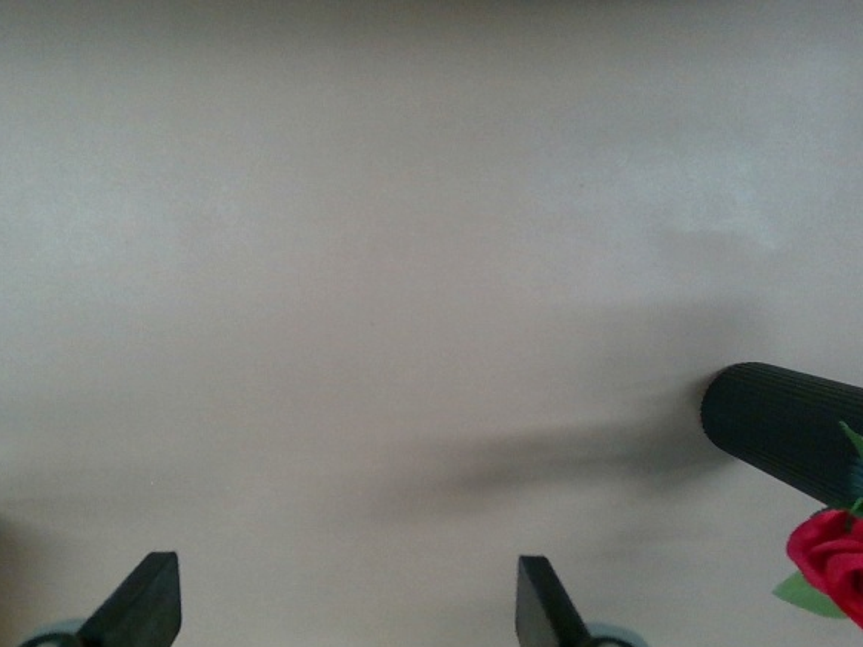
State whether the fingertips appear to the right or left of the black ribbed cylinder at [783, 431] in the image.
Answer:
Left.
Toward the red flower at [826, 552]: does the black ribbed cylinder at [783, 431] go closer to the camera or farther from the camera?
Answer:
Closer.
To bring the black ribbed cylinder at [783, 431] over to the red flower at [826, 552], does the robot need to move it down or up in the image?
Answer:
Down.
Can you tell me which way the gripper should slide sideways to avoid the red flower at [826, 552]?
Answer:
Left.
